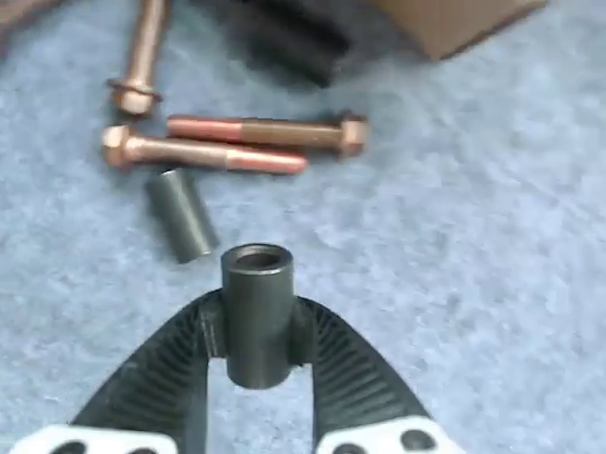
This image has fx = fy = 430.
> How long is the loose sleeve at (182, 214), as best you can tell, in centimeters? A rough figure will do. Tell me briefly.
At its longest, the loose sleeve at (182, 214) measures roughly 4 centimeters.
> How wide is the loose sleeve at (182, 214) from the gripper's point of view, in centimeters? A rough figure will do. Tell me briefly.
A gripper closing on the loose sleeve at (182, 214) needs an opening of about 2 centimeters.
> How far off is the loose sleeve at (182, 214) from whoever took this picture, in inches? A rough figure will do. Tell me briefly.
The camera is separated from the loose sleeve at (182, 214) by 7 inches.
